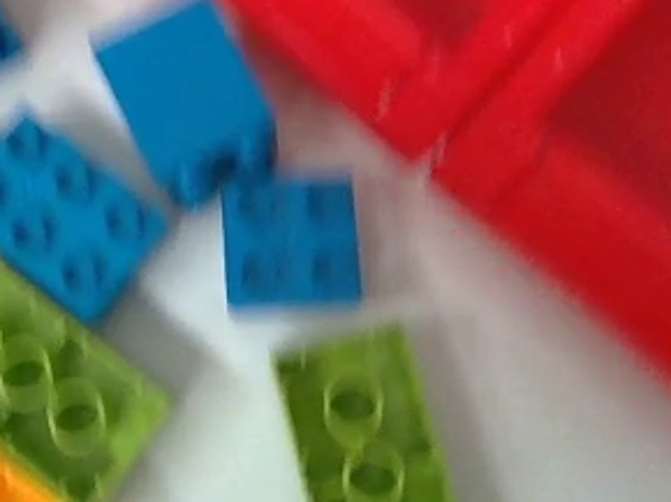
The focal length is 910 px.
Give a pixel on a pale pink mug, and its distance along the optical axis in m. I'd need a view that shows the pale pink mug, and this one doesn't.
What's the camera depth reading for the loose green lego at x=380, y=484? 0.208m
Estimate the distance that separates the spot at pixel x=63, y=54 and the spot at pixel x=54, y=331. 0.079m
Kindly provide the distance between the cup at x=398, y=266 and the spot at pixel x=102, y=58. No cup in view, so I can't say.
